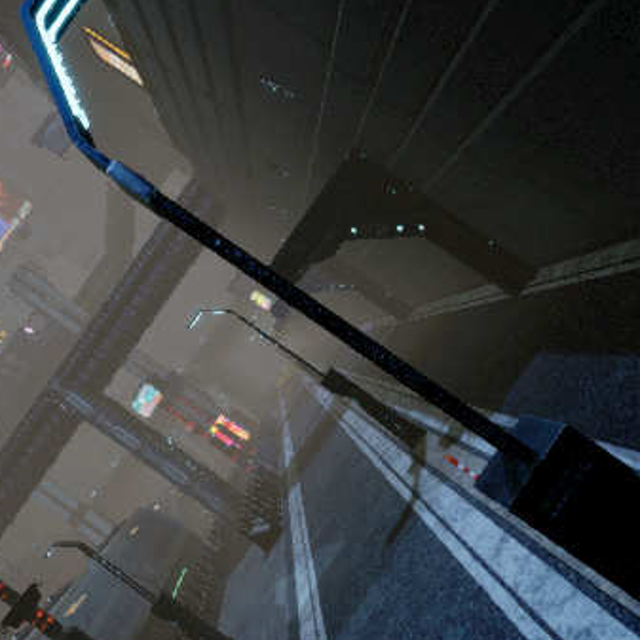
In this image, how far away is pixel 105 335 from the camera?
98.1 ft

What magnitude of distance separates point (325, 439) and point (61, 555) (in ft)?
190

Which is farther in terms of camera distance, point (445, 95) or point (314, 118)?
point (314, 118)

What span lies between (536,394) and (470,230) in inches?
199

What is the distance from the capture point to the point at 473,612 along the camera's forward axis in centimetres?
748

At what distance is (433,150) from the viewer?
11834mm

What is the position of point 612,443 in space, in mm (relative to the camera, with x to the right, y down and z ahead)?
(3257, 1414, 7345)

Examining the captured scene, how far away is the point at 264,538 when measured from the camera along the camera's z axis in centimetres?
2053

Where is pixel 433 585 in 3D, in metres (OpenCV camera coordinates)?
(1.55, 3.76, 8.77)

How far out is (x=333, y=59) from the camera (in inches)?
429

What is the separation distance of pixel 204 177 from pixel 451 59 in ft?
68.0

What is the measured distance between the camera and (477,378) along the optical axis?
1299cm

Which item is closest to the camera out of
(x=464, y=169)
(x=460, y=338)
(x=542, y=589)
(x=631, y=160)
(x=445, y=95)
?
(x=542, y=589)

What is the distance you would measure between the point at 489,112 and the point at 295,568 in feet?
39.2

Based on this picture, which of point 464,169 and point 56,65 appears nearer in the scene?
point 56,65

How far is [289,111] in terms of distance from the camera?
14973 millimetres

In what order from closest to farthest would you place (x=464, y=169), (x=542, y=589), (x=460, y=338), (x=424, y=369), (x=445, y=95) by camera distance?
(x=542, y=589), (x=445, y=95), (x=464, y=169), (x=460, y=338), (x=424, y=369)

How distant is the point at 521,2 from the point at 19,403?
183 feet

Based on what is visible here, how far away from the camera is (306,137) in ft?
52.3

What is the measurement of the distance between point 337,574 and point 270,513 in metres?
9.44

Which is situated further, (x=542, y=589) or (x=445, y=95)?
(x=445, y=95)

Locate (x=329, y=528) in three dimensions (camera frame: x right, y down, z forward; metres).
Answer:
(0.17, 5.35, 15.54)

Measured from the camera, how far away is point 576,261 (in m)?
12.4
